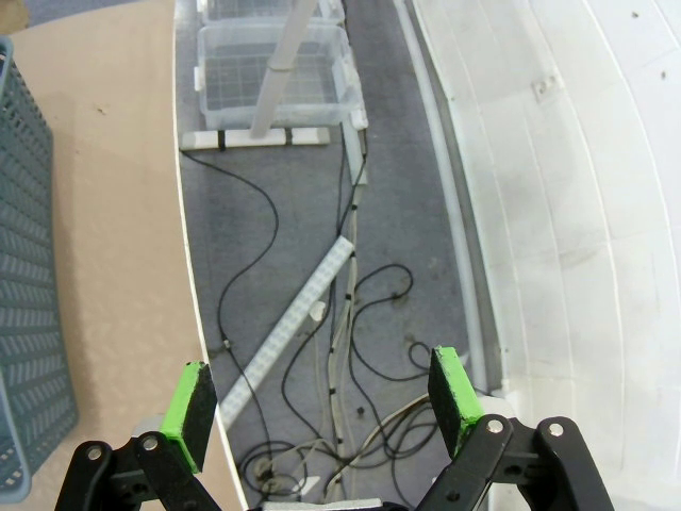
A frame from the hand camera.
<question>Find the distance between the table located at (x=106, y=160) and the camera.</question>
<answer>about 28.9 centimeters</answer>
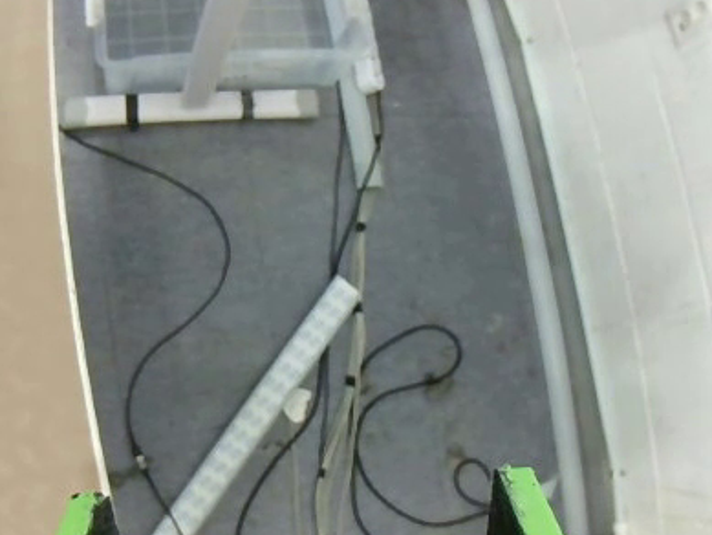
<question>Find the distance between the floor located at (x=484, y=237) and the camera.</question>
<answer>about 142.4 centimeters</answer>
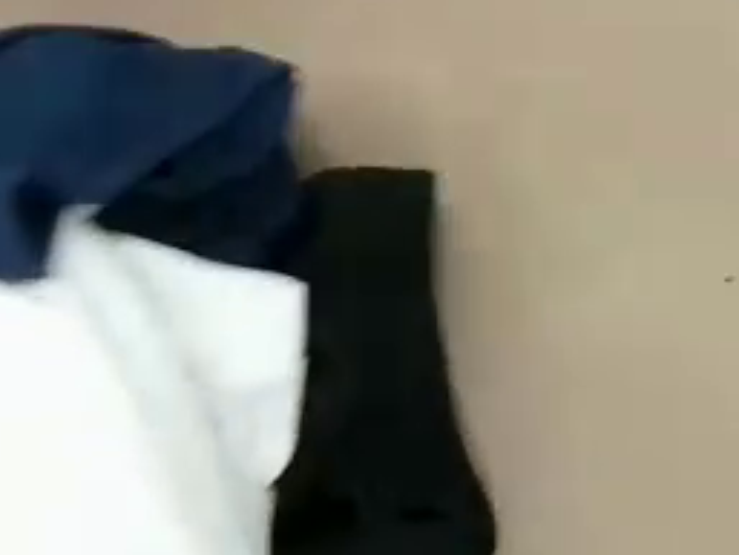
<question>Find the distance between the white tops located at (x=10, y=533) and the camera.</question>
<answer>about 27.4 centimeters</answer>
